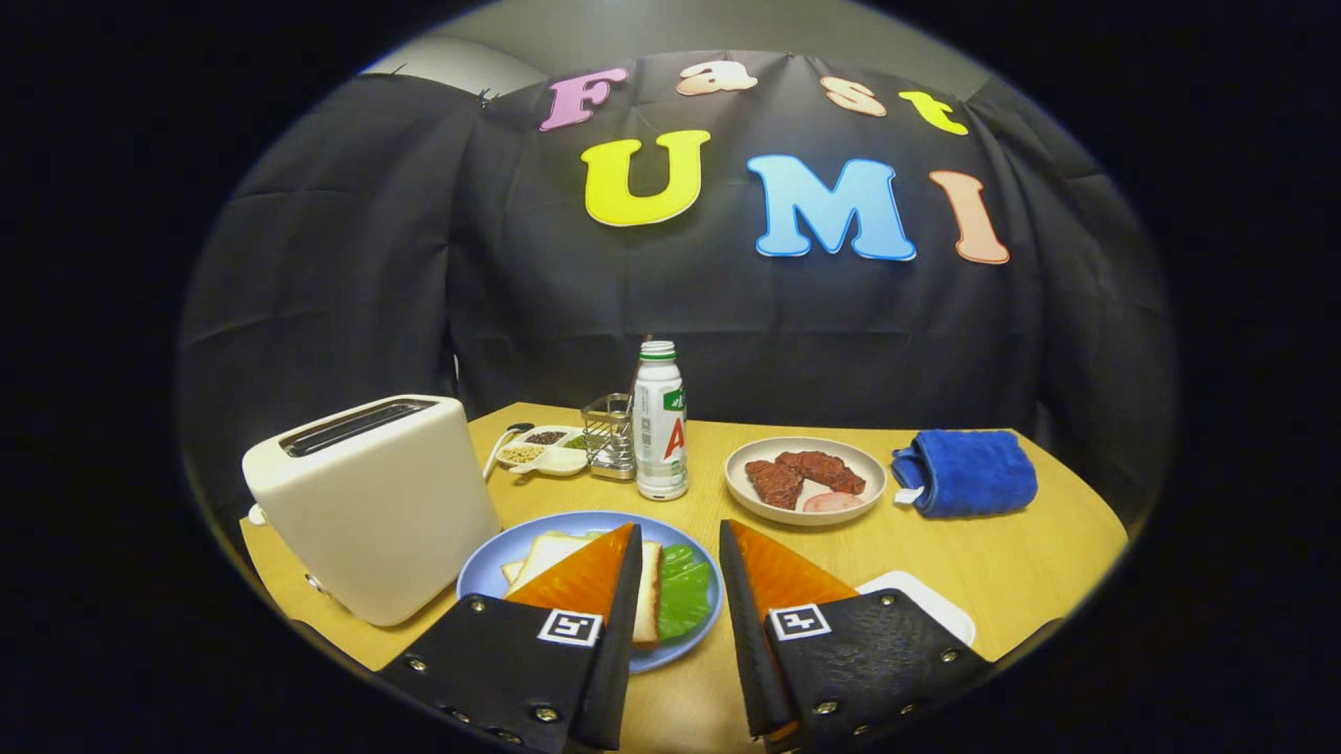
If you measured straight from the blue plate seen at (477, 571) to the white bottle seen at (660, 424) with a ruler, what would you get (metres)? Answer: roughly 0.257 m
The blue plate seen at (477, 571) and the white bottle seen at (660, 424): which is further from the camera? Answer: the white bottle
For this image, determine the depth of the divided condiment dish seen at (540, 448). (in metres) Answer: roughly 0.504 m
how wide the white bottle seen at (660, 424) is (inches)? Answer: roughly 2.3 in
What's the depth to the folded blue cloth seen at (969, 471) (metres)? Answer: roughly 0.284 m
